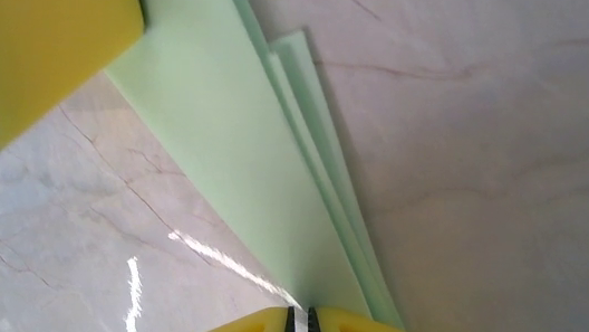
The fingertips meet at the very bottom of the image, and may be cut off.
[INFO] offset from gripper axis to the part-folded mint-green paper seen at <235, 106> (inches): 1 to the left and 2 up
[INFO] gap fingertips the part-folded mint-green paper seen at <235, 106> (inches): 2
